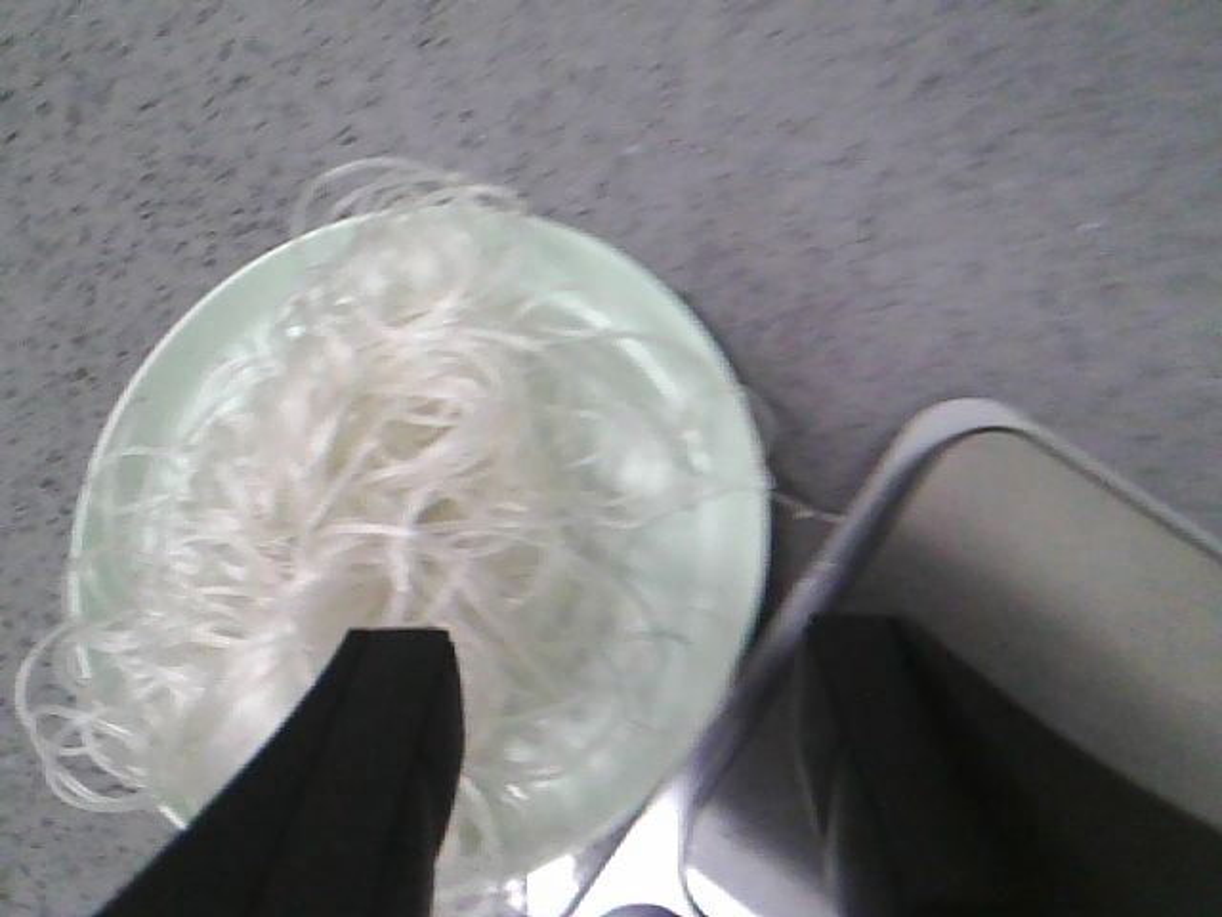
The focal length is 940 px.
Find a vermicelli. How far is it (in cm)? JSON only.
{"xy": [421, 478], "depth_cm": 21.2}
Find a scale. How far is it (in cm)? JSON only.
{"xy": [1032, 572], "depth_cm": 23.3}
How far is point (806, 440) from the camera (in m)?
0.273
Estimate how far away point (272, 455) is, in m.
0.222
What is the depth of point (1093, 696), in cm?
22.8
